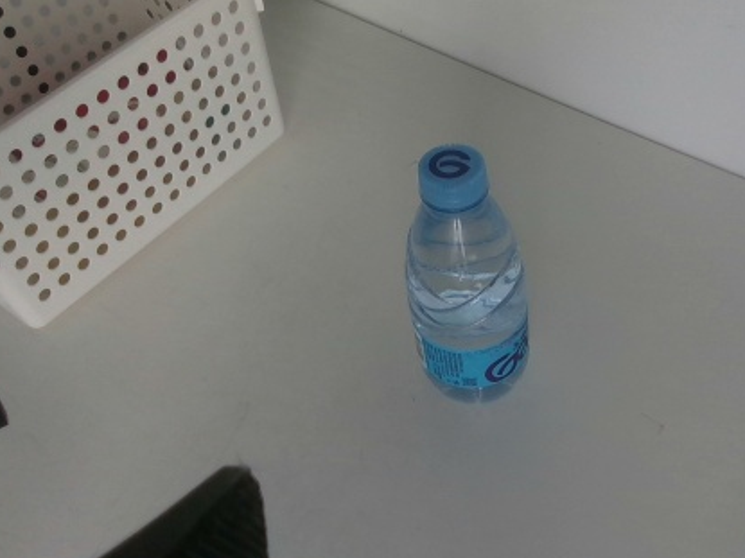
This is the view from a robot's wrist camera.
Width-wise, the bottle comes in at 6.1 centimetres.
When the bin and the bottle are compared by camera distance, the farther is the bin.
